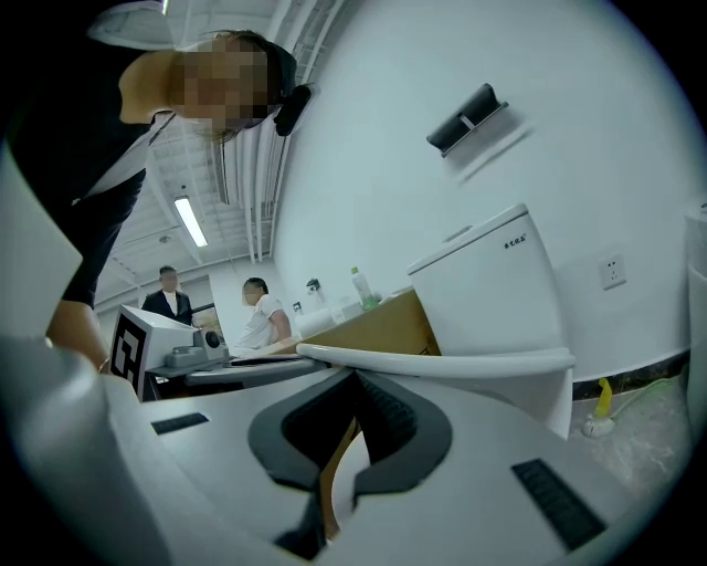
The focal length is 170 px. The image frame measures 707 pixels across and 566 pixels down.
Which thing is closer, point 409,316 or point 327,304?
point 409,316

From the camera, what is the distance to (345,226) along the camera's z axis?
1115mm

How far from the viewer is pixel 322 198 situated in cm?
126.4

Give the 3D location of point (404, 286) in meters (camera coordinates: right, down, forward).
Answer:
(0.260, 0.018, 0.838)

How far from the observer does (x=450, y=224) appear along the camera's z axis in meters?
0.564

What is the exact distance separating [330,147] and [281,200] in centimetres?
147.6

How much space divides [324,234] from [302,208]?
532 mm

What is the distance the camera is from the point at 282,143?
1.460 metres

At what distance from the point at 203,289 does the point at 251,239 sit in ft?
5.963

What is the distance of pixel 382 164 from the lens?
0.715 m

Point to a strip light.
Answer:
(191, 221)

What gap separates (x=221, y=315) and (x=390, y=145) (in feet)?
13.279

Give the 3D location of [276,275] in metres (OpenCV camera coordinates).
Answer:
(-1.837, -0.179, 3.698)

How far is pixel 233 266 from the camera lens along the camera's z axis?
3359 mm

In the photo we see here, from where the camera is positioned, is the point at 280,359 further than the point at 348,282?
No

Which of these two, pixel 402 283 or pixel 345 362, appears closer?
pixel 345 362

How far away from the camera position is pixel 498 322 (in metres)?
0.302

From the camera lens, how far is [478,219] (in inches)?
18.56
